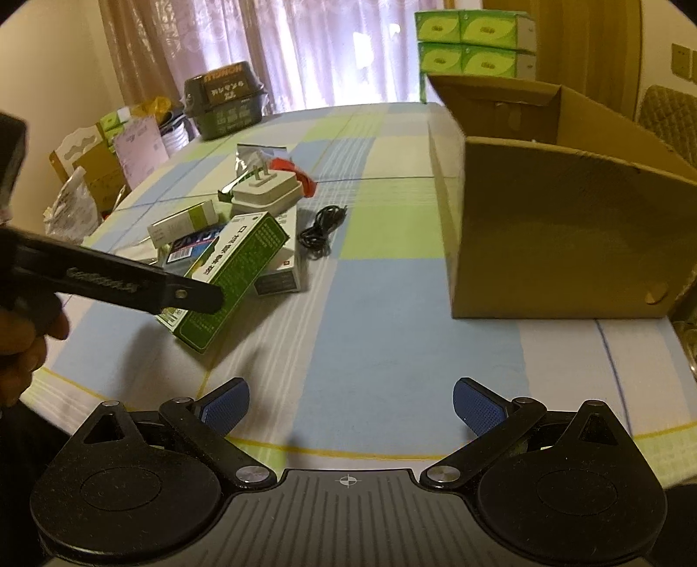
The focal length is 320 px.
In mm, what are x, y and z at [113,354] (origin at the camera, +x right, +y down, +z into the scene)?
(-217, 49, 248)

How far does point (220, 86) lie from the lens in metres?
0.601

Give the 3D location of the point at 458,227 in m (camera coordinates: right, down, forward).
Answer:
(0.068, -0.045, 0.186)

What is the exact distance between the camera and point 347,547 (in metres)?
0.040

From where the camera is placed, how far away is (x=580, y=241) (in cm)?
16.1

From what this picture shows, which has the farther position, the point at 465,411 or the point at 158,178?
the point at 158,178

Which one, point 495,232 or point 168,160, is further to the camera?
point 168,160

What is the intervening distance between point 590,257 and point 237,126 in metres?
0.789

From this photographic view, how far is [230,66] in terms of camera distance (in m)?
0.589

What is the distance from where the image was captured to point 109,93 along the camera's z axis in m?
1.362

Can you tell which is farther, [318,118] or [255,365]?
[318,118]

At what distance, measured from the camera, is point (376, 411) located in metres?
0.189

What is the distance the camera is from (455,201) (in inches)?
7.32

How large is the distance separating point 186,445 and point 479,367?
183mm

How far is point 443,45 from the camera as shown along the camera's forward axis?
527mm

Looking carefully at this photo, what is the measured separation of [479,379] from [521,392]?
3.0 cm

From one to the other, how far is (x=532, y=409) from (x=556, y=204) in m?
0.127
